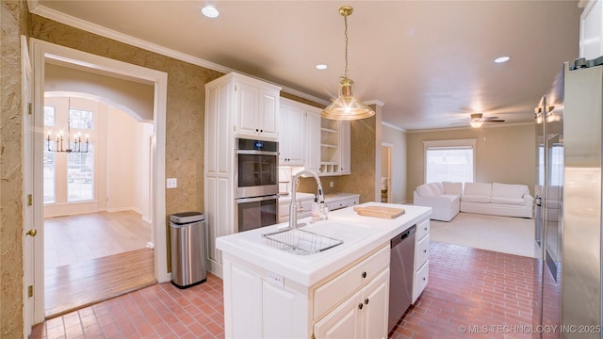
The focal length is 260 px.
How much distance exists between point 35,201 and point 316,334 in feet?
8.38

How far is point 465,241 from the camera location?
4785 mm

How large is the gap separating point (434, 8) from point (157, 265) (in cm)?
373

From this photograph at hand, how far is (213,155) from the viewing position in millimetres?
3178

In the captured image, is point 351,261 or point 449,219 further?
point 449,219

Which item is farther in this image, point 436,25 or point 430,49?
point 430,49

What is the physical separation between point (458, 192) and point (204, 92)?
789 cm

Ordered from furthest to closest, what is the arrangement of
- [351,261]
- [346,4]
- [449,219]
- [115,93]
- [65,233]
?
[449,219] → [65,233] → [115,93] → [346,4] → [351,261]

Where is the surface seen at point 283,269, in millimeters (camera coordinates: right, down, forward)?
(-86, 472, 1227)

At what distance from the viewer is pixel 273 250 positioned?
1395 millimetres

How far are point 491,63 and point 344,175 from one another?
3.03m

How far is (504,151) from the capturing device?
26.2 ft

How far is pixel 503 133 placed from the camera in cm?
799

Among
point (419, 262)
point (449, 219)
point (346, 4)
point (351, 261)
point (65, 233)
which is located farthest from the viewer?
point (449, 219)

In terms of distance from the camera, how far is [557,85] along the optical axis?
1215 mm

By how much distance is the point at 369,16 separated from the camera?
2.22 metres

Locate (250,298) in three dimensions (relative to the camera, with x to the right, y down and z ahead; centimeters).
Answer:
(-29, 72, 145)

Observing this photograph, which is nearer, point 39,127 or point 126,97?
point 39,127

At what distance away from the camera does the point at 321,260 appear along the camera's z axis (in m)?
1.26

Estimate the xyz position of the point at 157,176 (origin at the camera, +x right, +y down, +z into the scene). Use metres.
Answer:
(-1.61, 0.08, 2.92)

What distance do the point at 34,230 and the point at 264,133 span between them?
221 cm

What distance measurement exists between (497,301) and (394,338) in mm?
1393

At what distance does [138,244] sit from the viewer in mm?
4477
